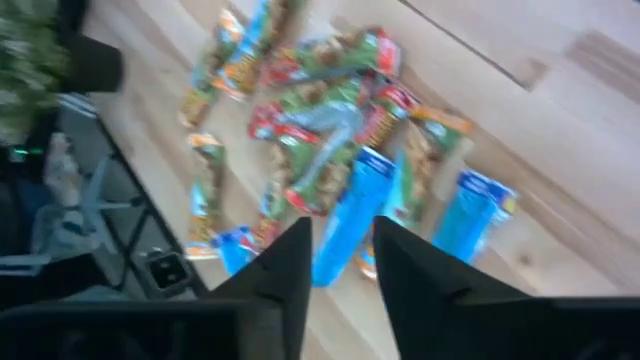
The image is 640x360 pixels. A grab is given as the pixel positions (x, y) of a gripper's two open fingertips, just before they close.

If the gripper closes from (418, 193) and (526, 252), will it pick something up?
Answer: No

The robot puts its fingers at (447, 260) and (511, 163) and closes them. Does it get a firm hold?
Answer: Yes

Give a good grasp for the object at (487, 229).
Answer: [[439, 258], [514, 162]]

